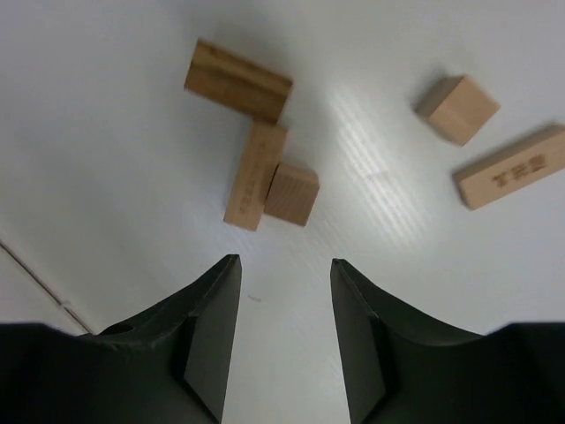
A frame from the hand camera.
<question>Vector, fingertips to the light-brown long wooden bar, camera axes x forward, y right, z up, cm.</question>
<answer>(8.6, -2.0, 4.9)</answer>
